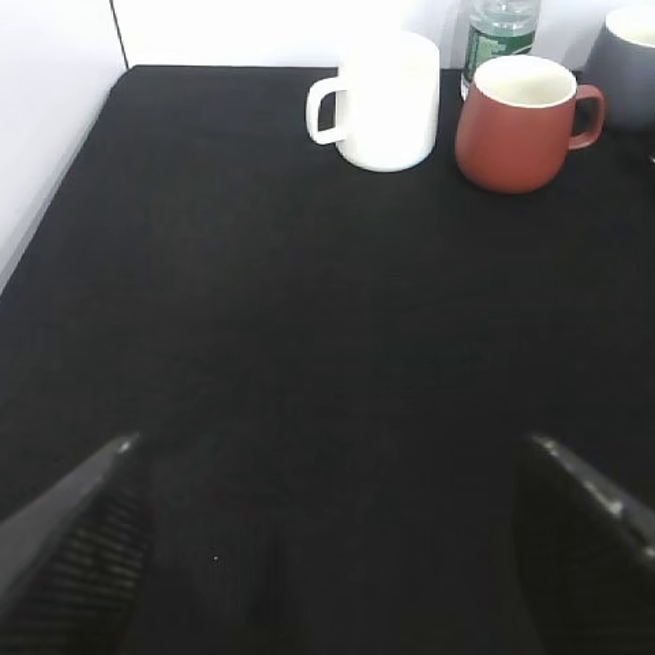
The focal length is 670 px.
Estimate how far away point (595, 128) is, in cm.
55.7
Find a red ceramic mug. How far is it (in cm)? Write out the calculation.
Position in the image: (515, 139)
Endpoints: (507, 192), (551, 62)
Size in pixels = sqrt((551 - 507)**2 + (192 - 62)**2) = 137 px
Real size ~ 10.8 cm
Depth = focal length * real size / size in pixels = 670 * 10.8 / 137 = 52.8 cm
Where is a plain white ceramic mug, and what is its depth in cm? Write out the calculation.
Position in the image: (385, 88)
Endpoints: (307, 100), (437, 100)
Size in pixels = 437 - 307 = 130 px
Real size ~ 10.9 cm
Depth = focal length * real size / size in pixels = 670 * 10.9 / 130 = 56.2 cm
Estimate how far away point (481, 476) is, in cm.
36.5
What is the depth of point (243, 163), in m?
0.571
